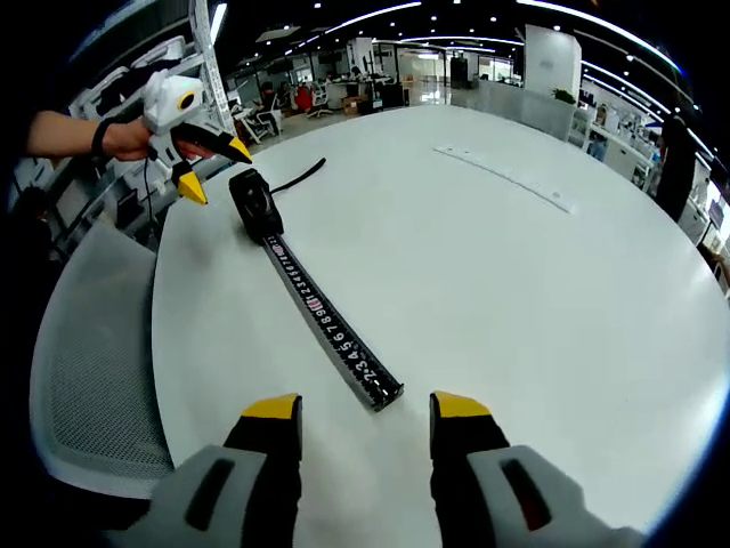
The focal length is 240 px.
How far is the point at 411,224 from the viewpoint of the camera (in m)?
0.19

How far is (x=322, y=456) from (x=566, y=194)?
0.40 m

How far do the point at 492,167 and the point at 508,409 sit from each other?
10.29 inches

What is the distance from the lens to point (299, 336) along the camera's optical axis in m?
0.15

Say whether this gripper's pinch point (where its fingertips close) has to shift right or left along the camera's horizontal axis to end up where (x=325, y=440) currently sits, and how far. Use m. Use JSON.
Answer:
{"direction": "left", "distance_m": 0.029}

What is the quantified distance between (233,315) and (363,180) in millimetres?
164

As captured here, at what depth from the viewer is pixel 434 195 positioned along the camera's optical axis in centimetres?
20.9

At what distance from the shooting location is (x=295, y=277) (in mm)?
162

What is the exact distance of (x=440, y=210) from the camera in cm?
20.0

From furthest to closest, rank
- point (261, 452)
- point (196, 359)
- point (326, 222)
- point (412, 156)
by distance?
point (412, 156) > point (326, 222) > point (196, 359) > point (261, 452)

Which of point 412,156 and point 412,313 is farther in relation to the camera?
point 412,156

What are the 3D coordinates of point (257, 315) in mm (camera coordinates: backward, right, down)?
(-151, -76, 23)

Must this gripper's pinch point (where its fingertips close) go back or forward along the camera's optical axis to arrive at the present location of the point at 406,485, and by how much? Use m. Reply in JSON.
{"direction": "back", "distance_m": 0.022}

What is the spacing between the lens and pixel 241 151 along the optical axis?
0.714ft

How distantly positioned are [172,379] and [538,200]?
0.40m

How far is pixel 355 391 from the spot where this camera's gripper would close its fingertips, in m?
0.01

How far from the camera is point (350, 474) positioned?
107mm

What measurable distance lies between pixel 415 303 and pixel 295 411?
0.10 metres

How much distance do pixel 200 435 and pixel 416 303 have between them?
0.18 metres

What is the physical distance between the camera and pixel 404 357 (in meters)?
0.14

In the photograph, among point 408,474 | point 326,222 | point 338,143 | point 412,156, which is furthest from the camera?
point 338,143

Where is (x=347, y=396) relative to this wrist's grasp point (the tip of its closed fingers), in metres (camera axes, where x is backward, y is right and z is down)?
(-0.004, -0.017, 0.006)

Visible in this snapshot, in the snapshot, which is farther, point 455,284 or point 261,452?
point 455,284

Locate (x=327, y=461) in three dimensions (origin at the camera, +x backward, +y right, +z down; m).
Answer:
(-0.110, -0.024, 0.104)

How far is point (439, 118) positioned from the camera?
0.33m

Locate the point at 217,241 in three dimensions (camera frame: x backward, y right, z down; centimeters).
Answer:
(-18.4, -13.6, -3.6)

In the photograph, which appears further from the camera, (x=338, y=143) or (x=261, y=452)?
(x=338, y=143)
